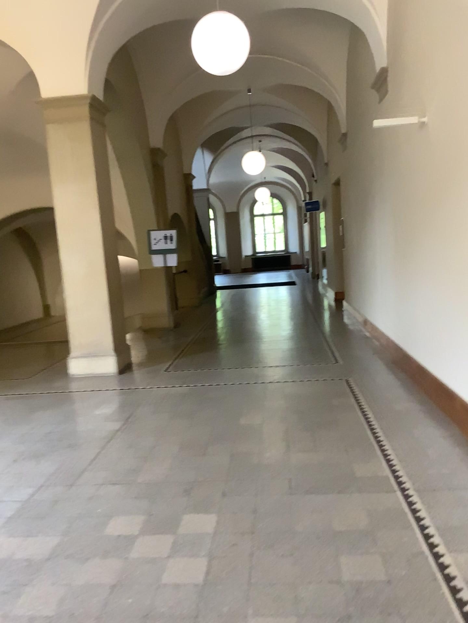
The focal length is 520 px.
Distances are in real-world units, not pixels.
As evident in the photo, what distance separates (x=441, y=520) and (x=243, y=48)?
3762 millimetres

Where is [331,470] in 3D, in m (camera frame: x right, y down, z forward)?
(0.65, 1.09, 3.41)

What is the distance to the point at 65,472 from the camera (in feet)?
11.6

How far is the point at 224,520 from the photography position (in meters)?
2.82

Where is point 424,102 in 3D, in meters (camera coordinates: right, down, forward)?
(1.48, -1.57, 4.01)

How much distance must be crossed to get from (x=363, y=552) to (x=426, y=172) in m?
2.96

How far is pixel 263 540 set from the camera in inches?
103

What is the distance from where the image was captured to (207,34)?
4.18m

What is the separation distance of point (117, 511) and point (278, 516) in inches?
36.2

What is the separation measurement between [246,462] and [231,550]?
1031 mm

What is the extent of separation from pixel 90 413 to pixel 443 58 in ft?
13.3

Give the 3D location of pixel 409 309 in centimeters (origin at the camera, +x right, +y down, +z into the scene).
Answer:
(162, 4, 477)

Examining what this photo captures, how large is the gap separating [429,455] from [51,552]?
2420 millimetres

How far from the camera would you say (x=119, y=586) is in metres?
2.30

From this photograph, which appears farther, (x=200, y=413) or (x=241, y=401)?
(x=241, y=401)

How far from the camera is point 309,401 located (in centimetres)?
484

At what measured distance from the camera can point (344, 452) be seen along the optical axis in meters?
3.67

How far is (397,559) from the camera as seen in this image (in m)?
2.40

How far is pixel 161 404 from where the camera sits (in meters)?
4.94
